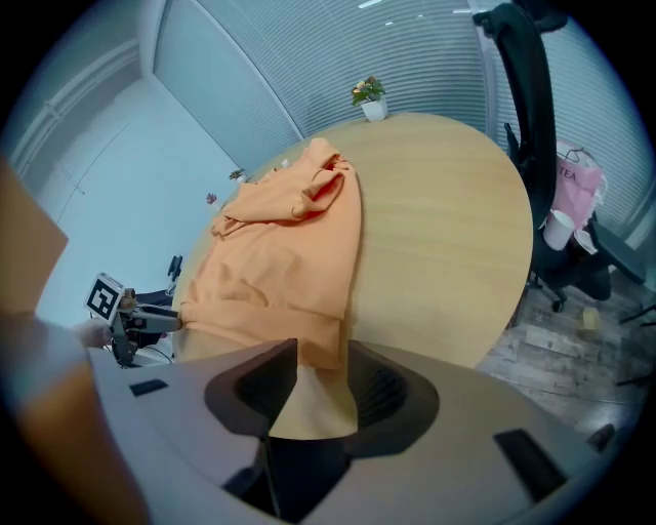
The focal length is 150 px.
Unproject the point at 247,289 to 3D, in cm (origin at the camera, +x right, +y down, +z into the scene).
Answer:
(-9.7, 3.1, 18.4)

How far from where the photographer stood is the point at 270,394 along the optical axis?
6.8 cm

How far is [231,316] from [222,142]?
1.97 m

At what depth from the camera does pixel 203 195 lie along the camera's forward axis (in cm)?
142.3

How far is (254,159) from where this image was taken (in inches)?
51.58

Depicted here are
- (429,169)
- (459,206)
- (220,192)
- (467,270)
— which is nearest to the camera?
(467,270)

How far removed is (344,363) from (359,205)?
0.566 feet

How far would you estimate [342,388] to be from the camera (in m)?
0.10

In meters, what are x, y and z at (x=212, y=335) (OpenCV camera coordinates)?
(-0.165, 0.105, 0.189)

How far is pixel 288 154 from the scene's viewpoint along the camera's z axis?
1.899 feet

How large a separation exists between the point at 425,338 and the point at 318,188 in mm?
219

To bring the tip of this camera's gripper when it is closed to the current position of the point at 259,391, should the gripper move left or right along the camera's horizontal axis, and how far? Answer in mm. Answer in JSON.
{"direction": "left", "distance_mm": 25}

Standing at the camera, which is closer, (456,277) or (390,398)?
(390,398)

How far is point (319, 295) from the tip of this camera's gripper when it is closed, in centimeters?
4.6

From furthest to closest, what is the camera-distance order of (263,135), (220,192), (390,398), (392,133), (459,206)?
(220,192), (263,135), (392,133), (459,206), (390,398)

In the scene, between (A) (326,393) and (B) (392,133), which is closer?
(A) (326,393)

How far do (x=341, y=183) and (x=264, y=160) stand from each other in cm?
149.9

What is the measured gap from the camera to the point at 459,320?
0.09 meters

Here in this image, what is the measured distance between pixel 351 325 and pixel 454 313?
8.2 centimetres

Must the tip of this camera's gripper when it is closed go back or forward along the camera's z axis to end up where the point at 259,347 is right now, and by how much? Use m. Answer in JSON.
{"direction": "back", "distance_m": 0.024}

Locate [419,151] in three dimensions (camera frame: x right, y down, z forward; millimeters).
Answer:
(166, -197, 207)

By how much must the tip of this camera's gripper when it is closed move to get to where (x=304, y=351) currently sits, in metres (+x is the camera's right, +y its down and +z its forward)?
(-0.008, 0.017, 0.009)

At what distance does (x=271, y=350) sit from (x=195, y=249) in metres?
0.63

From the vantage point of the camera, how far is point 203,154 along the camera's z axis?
122.3 centimetres

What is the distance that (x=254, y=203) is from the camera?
11.48 inches

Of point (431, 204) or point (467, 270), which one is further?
point (431, 204)

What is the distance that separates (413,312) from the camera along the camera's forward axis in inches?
4.20
